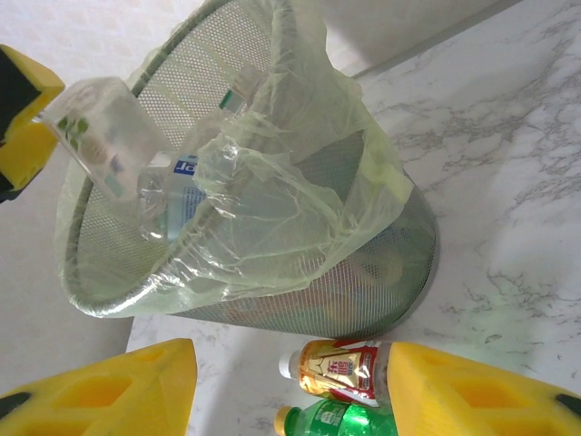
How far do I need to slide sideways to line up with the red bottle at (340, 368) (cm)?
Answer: 4.6 centimetres right
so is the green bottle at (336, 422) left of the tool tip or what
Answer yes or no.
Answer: no
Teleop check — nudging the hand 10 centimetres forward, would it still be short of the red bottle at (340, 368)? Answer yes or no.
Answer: yes
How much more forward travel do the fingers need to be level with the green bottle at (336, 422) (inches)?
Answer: approx. 5.9 inches
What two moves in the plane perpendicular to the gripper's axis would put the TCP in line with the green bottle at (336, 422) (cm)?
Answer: 4.0 centimetres right, then 23.2 centimetres down
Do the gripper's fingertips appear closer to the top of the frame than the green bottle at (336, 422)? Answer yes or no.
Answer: yes
